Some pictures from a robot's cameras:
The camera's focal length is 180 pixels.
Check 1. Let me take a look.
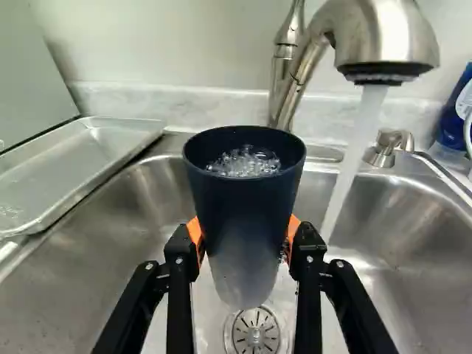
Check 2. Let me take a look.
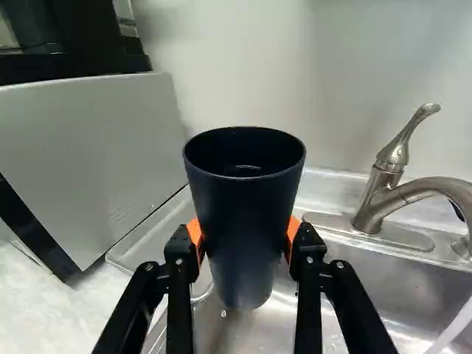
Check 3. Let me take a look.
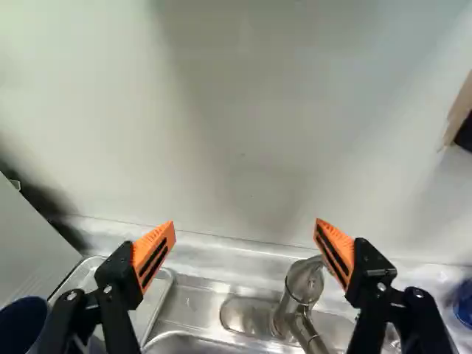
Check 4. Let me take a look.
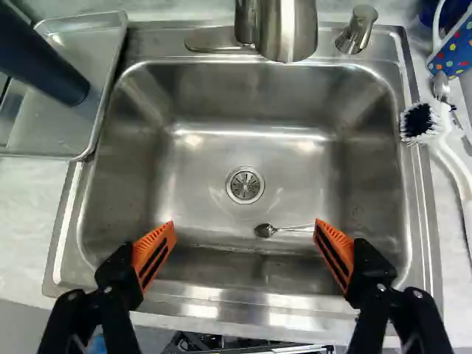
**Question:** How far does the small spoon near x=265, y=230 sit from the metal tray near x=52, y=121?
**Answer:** They're about 509 millimetres apart.

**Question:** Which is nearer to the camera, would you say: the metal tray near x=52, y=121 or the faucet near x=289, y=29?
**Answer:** That's the faucet.

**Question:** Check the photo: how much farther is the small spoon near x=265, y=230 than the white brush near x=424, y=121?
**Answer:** The small spoon near x=265, y=230 is 203 millimetres farther back.

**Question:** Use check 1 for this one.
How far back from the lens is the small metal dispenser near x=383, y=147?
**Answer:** The depth is 310 millimetres.

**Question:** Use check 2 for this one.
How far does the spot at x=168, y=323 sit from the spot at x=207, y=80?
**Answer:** roughly 514 millimetres

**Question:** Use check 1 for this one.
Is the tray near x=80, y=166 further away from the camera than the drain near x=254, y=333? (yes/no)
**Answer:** Yes

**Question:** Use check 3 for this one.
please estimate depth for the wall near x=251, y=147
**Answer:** I'd estimate 245 millimetres.

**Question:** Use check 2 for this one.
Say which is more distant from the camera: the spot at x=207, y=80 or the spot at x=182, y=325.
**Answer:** The spot at x=207, y=80, by depth.

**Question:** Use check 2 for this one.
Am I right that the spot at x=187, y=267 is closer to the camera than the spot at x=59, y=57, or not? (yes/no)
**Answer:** Yes

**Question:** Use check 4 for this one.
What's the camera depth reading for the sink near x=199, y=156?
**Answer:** Looks like 510 millimetres.

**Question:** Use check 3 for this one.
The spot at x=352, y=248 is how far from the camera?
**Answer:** Looks like 130 millimetres.

